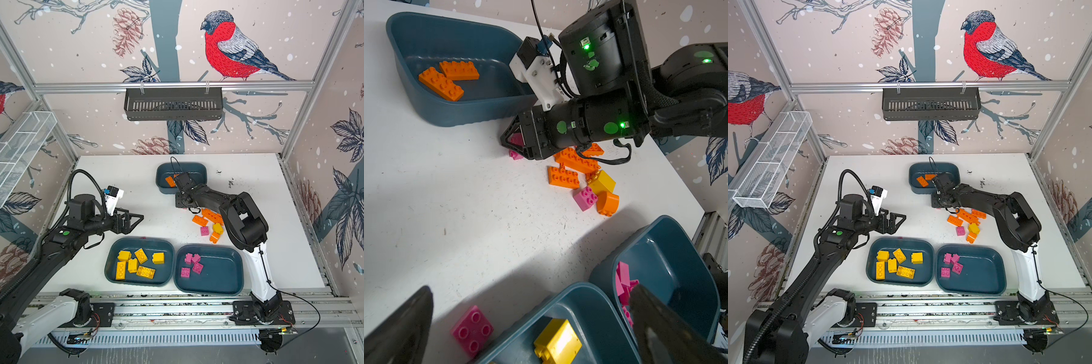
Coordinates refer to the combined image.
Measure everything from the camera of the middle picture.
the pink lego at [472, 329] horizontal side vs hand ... left
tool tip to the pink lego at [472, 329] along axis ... 6.2 centimetres
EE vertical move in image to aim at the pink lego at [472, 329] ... down
